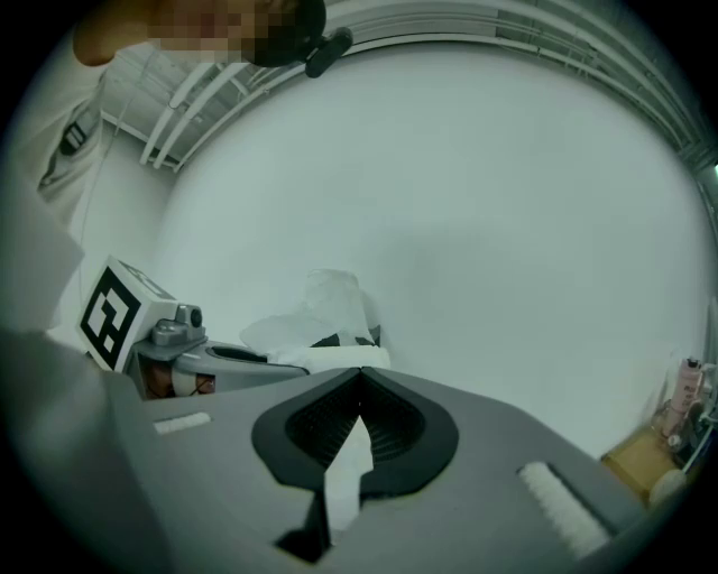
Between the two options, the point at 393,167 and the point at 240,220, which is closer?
the point at 393,167

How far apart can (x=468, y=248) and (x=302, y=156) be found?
22.64 inches

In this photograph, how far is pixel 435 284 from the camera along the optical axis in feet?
1.01

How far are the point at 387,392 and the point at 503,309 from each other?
1.042ft

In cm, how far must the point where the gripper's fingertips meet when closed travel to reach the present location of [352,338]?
14.9

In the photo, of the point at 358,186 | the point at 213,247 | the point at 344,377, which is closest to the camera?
the point at 344,377

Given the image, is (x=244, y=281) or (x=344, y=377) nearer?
(x=344, y=377)

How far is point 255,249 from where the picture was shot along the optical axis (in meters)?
0.47

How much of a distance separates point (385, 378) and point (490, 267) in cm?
31.8

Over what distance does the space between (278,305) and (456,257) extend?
0.43m

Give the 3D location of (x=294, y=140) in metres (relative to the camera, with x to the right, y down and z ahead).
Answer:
(-0.253, -0.552, 0.514)

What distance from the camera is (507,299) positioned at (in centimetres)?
26.2

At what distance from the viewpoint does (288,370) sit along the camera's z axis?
0.404ft

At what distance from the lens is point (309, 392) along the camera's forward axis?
7.0 centimetres

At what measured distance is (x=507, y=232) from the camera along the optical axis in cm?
27.6

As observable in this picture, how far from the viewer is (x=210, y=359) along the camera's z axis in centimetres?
10.3

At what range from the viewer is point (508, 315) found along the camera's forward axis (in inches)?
10.15

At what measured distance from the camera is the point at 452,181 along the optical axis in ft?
1.06

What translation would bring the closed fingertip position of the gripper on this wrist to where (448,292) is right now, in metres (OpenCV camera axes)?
(0.173, -0.038, 0.193)

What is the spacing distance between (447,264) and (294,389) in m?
0.32

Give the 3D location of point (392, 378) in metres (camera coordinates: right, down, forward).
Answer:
(0.018, 0.053, 0.087)

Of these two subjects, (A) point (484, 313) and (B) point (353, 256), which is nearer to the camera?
(A) point (484, 313)

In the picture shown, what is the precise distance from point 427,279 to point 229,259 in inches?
24.98

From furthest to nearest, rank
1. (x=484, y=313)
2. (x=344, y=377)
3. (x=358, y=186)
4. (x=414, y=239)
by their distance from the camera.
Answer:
(x=358, y=186) → (x=414, y=239) → (x=484, y=313) → (x=344, y=377)

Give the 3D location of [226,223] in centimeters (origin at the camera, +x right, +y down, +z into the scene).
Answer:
(-54.4, -24.5, 56.3)

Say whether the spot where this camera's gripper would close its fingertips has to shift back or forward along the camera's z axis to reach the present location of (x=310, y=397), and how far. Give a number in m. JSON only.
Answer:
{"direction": "back", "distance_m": 0.041}

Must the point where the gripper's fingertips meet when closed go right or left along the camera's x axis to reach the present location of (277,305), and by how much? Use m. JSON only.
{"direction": "left", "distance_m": 0.208}
